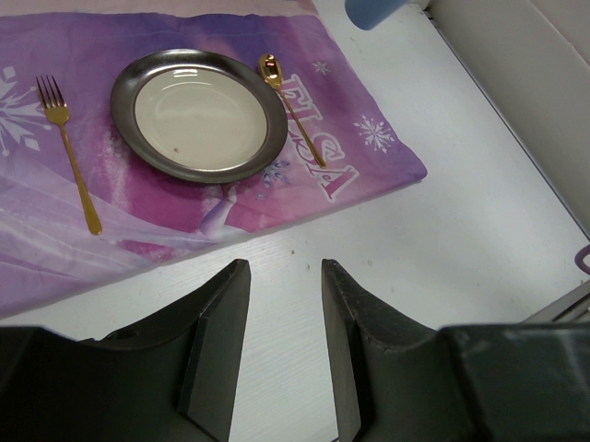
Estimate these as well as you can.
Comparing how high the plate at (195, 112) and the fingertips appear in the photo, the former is higher.
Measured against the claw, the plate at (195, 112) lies left.
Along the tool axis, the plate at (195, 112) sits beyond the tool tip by 34 cm.
